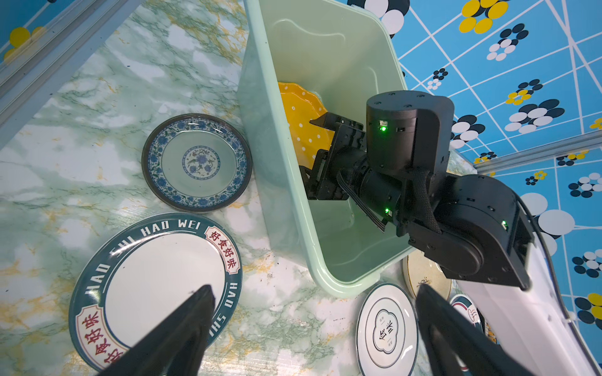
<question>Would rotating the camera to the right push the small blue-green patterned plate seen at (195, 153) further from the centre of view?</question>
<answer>yes</answer>
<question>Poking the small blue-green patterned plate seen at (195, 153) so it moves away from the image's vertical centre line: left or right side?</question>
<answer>right</answer>
